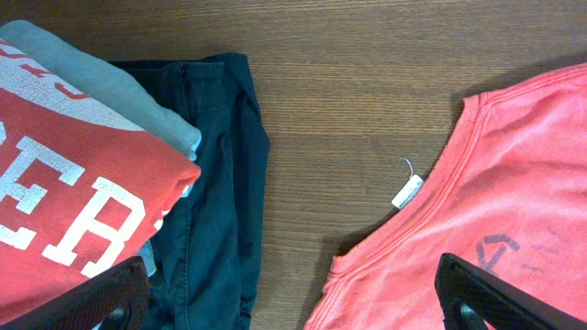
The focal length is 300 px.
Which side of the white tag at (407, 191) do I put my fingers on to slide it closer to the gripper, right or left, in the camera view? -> right
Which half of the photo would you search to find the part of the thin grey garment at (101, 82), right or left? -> left
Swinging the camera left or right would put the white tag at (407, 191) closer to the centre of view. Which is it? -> right
